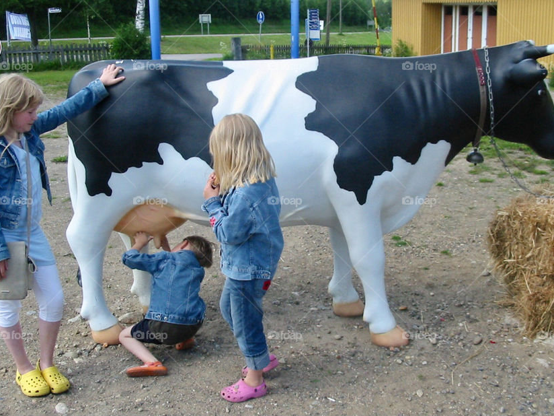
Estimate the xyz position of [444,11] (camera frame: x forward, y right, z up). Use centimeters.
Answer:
(1948, 510, 596)

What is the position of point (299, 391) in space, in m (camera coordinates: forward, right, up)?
(3.32, 0.12, -0.95)

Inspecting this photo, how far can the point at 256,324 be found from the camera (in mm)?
3163

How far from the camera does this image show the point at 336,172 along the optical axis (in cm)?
347

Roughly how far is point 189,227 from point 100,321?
2325mm

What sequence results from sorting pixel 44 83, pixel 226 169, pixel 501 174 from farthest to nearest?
pixel 44 83 → pixel 501 174 → pixel 226 169

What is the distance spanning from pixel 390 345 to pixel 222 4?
34.2 meters

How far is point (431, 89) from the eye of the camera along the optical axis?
11.8ft

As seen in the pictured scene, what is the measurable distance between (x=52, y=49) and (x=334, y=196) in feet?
64.9

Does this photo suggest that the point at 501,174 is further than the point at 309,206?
Yes

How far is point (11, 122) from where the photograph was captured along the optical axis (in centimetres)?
305

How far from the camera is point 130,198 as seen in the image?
3604 millimetres

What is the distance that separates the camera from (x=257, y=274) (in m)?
3.01

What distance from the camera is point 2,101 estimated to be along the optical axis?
2.96 meters

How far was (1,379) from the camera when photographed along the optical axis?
3.44 m

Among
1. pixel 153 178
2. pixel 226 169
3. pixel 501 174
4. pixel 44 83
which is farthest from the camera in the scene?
pixel 44 83

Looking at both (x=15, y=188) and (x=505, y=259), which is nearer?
(x=15, y=188)

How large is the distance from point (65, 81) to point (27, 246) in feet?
48.2

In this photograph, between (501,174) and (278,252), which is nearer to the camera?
(278,252)

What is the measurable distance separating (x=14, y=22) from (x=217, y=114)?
55.5 ft

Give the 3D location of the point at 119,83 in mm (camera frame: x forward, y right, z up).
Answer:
(3514, -869, 688)

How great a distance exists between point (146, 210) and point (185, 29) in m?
32.3

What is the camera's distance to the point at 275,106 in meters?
3.50
